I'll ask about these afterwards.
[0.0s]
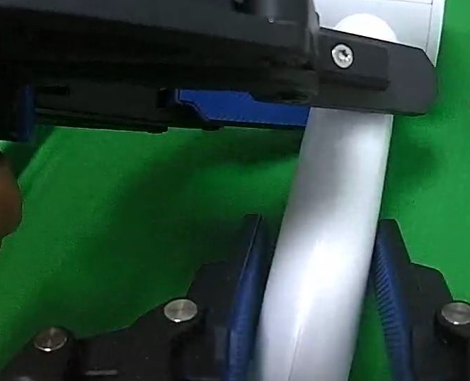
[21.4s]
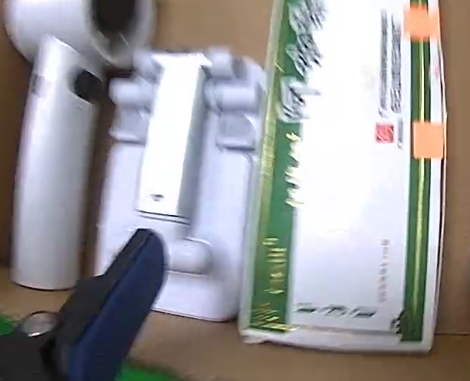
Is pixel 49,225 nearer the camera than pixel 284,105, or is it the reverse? Pixel 284,105.
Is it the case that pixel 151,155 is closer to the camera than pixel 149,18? Yes.
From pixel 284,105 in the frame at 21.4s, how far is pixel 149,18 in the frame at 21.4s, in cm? Around 10.6 centimetres.
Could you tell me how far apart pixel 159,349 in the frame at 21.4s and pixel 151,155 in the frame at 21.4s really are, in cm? Around 8.0 centimetres.
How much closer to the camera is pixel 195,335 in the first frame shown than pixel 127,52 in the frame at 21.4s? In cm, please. 12.3 centimetres.
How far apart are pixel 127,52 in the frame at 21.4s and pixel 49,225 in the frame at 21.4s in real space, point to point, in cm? Around 9.1 centimetres.
